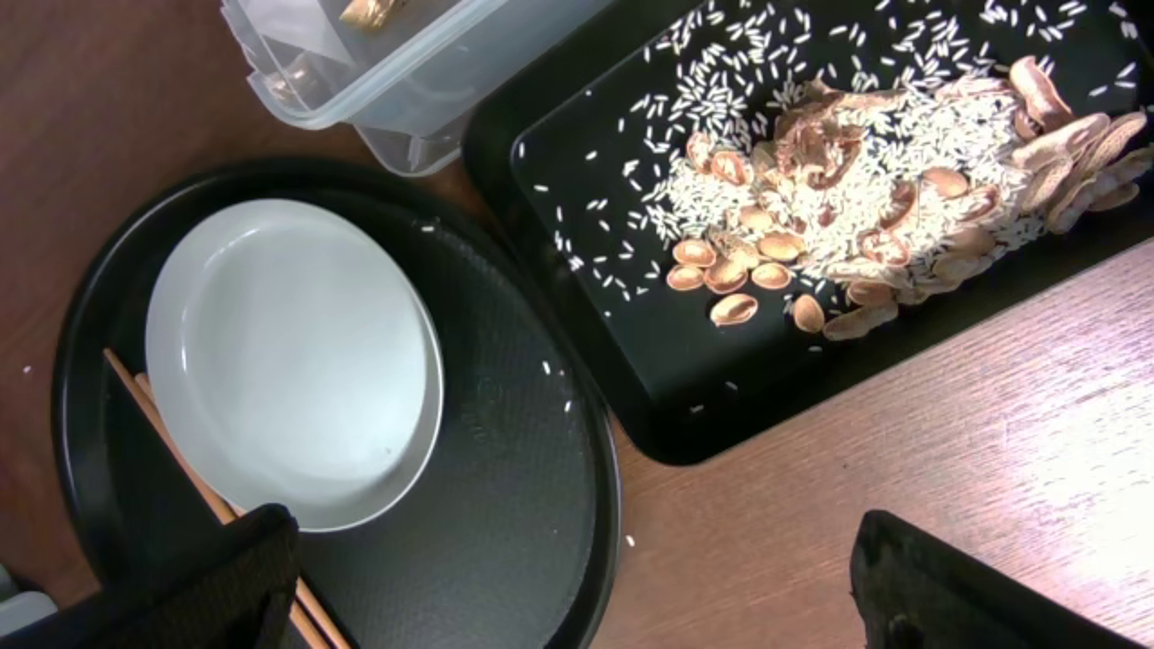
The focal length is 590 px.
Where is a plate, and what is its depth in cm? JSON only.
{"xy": [294, 357], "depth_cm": 34.1}
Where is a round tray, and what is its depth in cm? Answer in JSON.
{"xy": [478, 568], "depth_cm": 33.7}
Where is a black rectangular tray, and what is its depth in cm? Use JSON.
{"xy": [698, 381], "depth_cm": 29.4}
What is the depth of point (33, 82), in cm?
36.0
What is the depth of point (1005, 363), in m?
0.27
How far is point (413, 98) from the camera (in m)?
0.24
